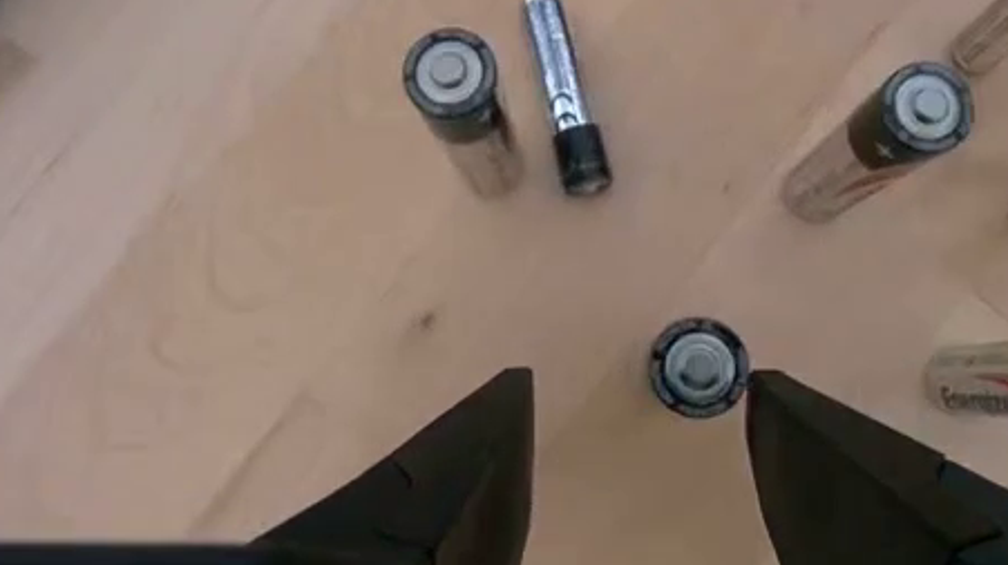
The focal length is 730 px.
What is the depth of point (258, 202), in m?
0.151
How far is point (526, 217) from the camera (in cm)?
15.1
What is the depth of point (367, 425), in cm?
14.4
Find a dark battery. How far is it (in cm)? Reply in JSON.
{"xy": [450, 63], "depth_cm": 10.5}
